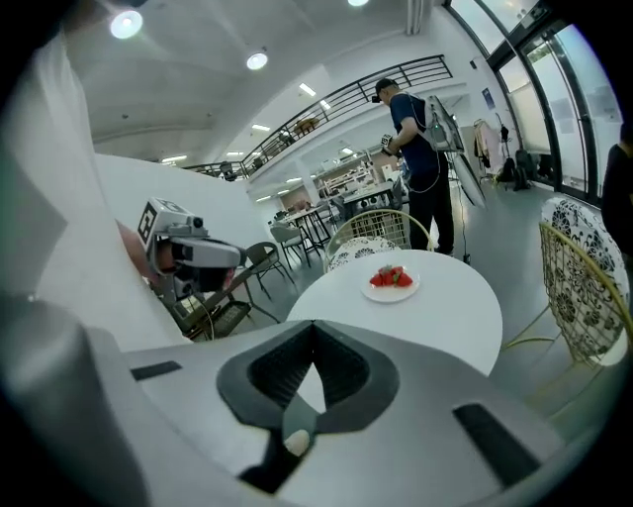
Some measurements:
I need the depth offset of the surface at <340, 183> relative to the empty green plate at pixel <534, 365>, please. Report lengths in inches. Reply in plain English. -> I don't see an empty green plate.
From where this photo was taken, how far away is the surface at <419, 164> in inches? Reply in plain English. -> Maybe 34.6 inches.
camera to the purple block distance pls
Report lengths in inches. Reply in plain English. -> There isn't a purple block in this view.
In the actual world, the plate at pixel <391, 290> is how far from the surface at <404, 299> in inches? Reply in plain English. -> Just about 1.6 inches.
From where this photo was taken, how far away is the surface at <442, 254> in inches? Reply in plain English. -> Depth: 14.1 inches.
